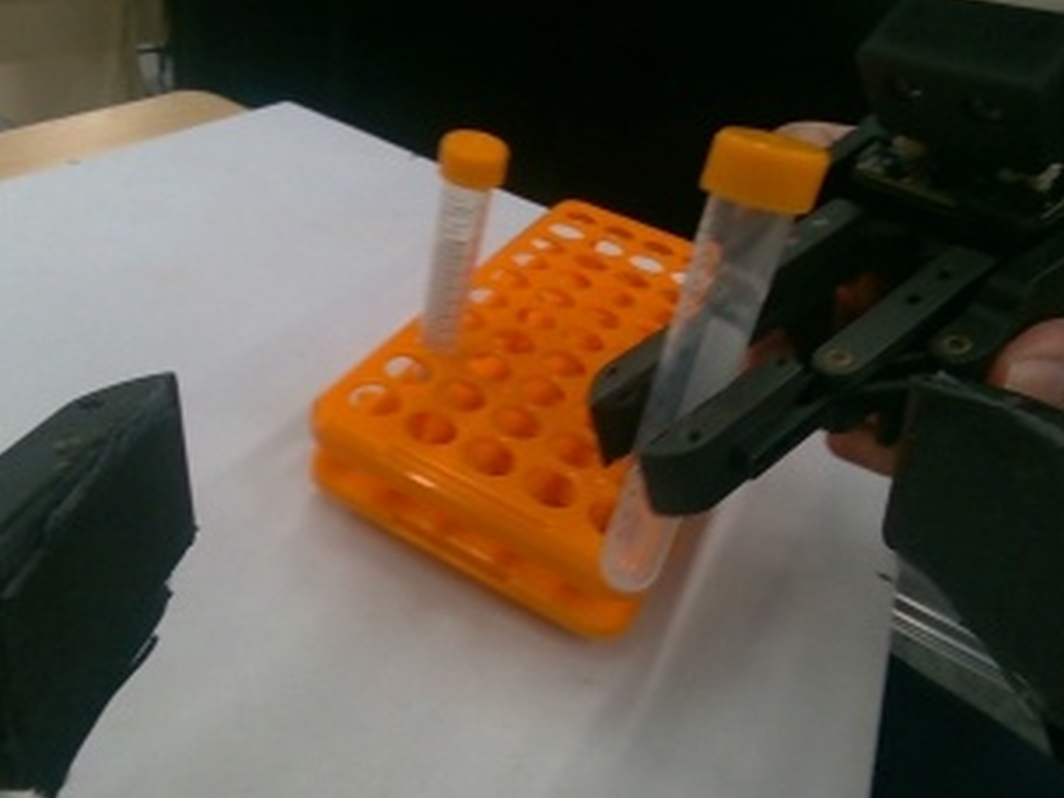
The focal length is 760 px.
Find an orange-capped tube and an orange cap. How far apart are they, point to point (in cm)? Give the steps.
Orange-capped tube: pixel (470, 152), depth ≈ 23.9 cm
Orange cap: pixel (764, 173), depth ≈ 13.5 cm
Gap in the image plane ≈ 6.2 cm
Depth gap = 23.9 - 13.5 = 10.4 cm
Total distance = √(gap in the image plane² + depth gap²) = √(6.2² + 10.4²) = 12.1 cm
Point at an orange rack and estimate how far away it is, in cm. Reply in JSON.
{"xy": [456, 446], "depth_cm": 25.1}
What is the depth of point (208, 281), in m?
0.389
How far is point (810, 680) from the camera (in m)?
0.260
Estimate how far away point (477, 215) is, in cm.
25.1
